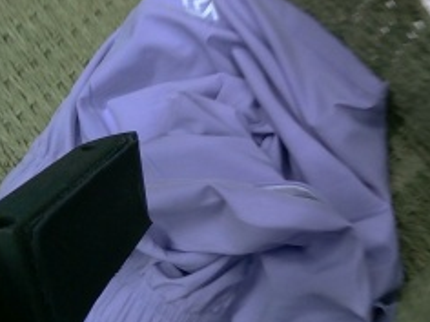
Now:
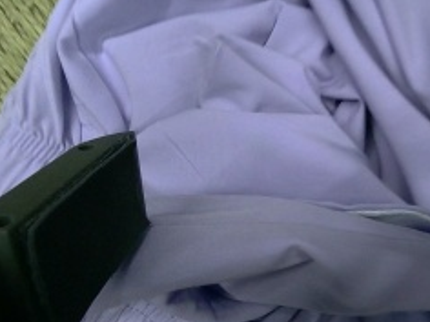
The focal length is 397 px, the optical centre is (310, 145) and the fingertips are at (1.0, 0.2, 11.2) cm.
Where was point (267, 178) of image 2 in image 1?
[206, 174]
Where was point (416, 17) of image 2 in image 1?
[310, 81]
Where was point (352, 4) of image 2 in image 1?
[268, 73]
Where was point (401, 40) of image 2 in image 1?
[298, 93]
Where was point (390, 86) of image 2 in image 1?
[293, 122]
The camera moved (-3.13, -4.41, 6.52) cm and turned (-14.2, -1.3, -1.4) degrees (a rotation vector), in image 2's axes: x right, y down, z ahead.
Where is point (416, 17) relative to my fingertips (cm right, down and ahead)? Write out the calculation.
In image 1: (310, 81)
Lens distortion: small
Without the rotation = (310, 81) rotated by (14.2, 1.3, 1.4) degrees = (322, -26)
Parallax in x = 322 - 416 = -94 px
Pixels from centre = 322 - 310 = 12 px
Depth = (focal length · move right - pixels from centre · move ahead) / parallax = (397 · (-3.13) - 12 · 6.52) / (-94) = (-1242.61 - 78.24) / (-94) = -1320.85 / (-94) = 14.1 cm
Right of the camera = (x - centre x) · depth / focal length = (416 - 310) · 14.1 / 397 = 3.8 cm
Down from the camera = (y - centre y) · depth / focal length = (17 - 145) · 14.1 / 397 = -4.5 cm
Offset = (right, down, depth) - fingertips = (3.8, -4.5, 14.1) - (1.0, 0.2, 11.2) = (2.8, -4.7, 2.9) cm
Between the fingers? no
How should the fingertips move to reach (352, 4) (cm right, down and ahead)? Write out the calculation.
In image 1: (268, 73)
Lens distortion: small
Without the rotation = (268, 73) rotated by (14.2, 1.3, 1.4) degrees = (277, -36)
Parallax in x = 277 - 352 = -75 px
Pixels from centre = 277 - 310 = -33 px
Depth = (focal length · move right - pixels from centre · move ahead) / parallax = (397 · (-3.13) - (-33) · 6.52) / (-75) = (-1242.61 - (-215.16)) / (-75) = -1027.45 / (-75) = 13.7 cm
Right of the camera = (x - centre x) · depth / focal length = (352 - 310) · 13.7 / 397 = 1.4 cm
Down from the camera = (y - centre y) · depth / focal length = (4 - 145) · 13.7 / 397 = -4.9 cm
Offset = (right, down, depth) - fingertips = (1.4, -4.9, 13.7) - (1.0, 0.2, 11.2) = (0.4, -5.1, 2.5) cm
Between the fingers? no
